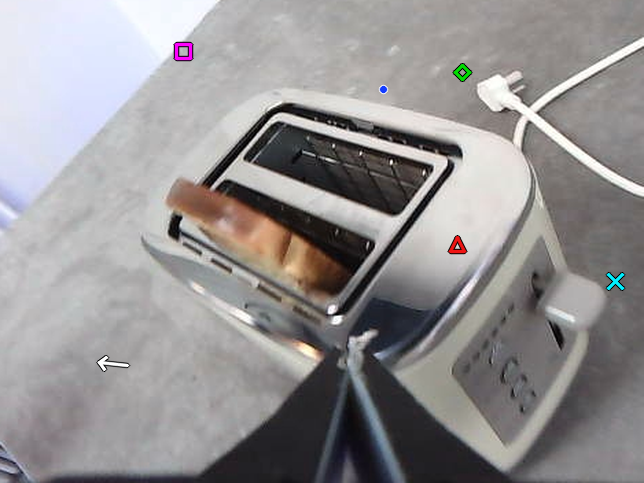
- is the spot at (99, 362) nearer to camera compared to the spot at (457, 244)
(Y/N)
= N
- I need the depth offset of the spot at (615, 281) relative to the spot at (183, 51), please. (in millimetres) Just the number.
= -552
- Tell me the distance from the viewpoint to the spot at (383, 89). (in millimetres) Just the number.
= 677
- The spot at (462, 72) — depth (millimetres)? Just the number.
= 631
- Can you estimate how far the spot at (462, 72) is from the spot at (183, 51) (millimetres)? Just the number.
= 510
